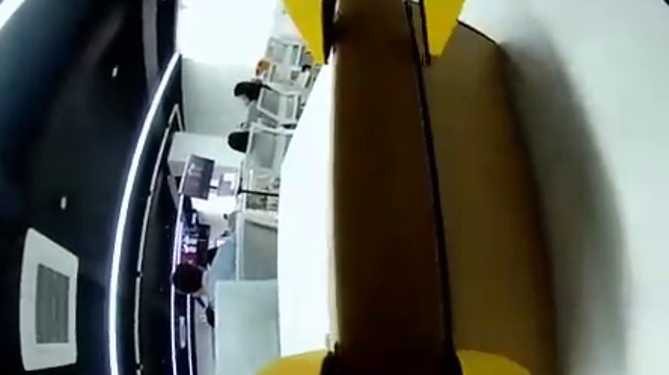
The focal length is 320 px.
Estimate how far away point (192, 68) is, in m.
4.41
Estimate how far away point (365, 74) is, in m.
0.14
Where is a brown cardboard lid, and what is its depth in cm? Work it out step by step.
Location: (389, 241)
Endpoints: (335, 248), (441, 238)
Size in the image = sqrt((441 - 335)^2 + (248 - 238)^2) = 106 px
Physical size: about 4.2 cm
Distance = focal length * physical size / size in the image = 320 * 4.2 / 106 = 12.7 cm
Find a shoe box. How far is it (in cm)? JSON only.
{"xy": [490, 211], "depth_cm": 17.1}
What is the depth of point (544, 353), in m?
0.16
